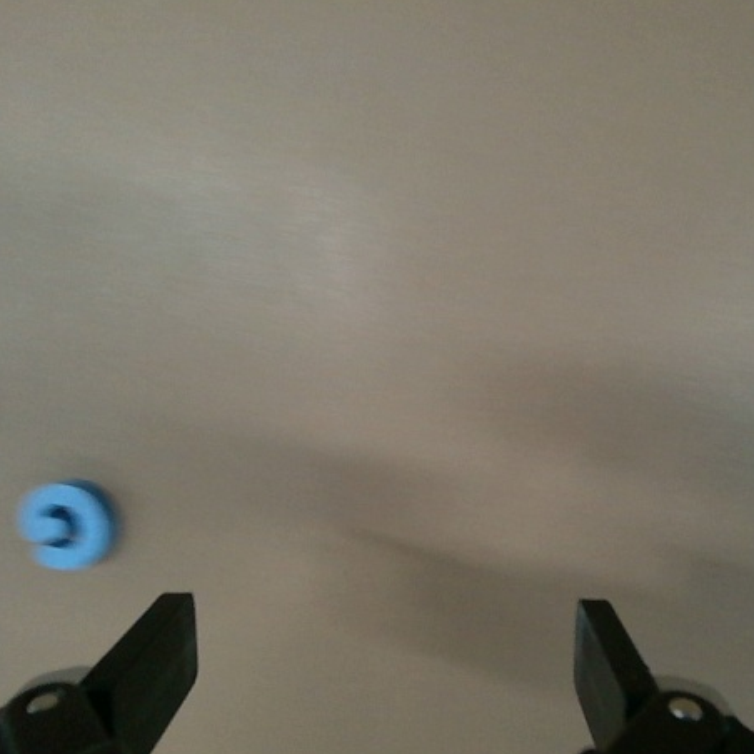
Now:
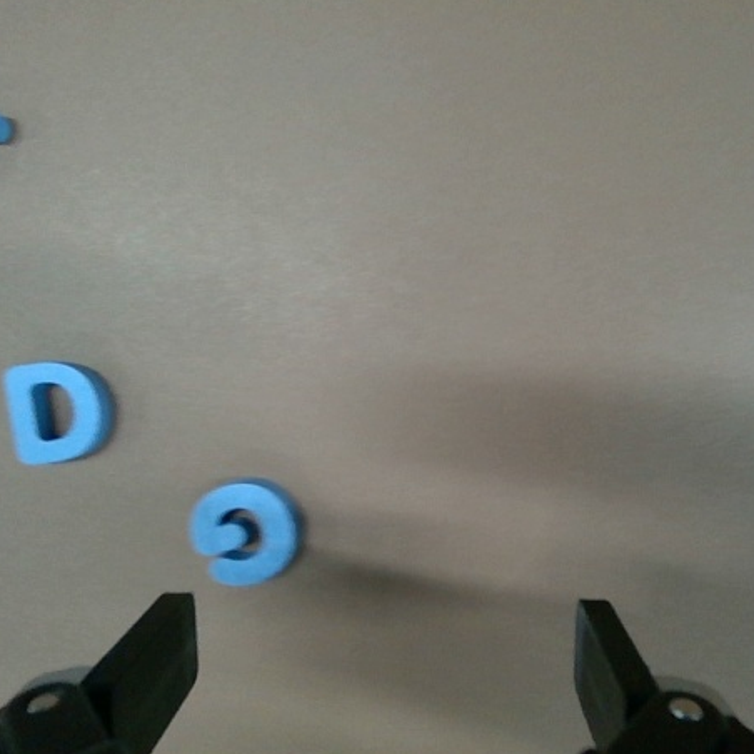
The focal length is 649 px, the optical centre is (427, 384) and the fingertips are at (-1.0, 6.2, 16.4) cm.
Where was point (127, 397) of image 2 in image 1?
out of view
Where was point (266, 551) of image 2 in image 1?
[88, 542]
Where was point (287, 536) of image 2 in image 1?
[103, 530]
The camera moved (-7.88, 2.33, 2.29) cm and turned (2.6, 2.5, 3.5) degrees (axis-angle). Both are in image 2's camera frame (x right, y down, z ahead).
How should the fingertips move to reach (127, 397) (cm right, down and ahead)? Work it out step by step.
In image 1: out of view, so can't triangulate
Depth ≈ 20.3 cm
Right of the camera = (x - centre x) * depth / focal length = (127 - 427) * 20.3 / 649 = -9.4 cm
Down from the camera = (y - centre y) * depth / focal length = (397 - 384) * 20.3 / 649 = 0.4 cm
From the fingertips = (right, down, depth) - fingertips = (-9.4, 0.4, 20.3) - (-1.0, 6.2, 16.4) = (-8.4, -5.8, 3.9) cm
If I closed now, would that point be between the fingertips? no
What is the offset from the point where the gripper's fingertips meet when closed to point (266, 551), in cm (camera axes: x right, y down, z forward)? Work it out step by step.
In image 1: (88, 542)
Lens distortion: small
With the camera's turn undone = (88, 542) rotated by (-2.6, -2.5, -3.5) degrees = (58, 600)
Disparity in x = 58 - 266 = -208 px
Pixels from centre = 58 - 427 = -369 px
Depth = (focal length * move right - pixels from centre * move ahead) / disparity = (649 * (-7.88) - (-369) * 2.29) / (-208) = (-5114.12 - (-845.01)) / (-208) = -4269.11 / (-208) = 20.5 cm
Right of the camera = (x - centre x) * depth / focal length = (266 - 427) * 20.5 / 649 = -5.1 cm
Down from the camera = (y - centre y) * depth / focal length = (551 - 384) * 20.5 / 649 = 5.3 cm
From the fingertips = (right, down, depth) - fingertips = (-5.1, 5.3, 20.5) - (-1.0, 6.2, 16.4) = (-4.1, -0.9, 4.1) cm
If I closed now, would that point be between the fingertips? no
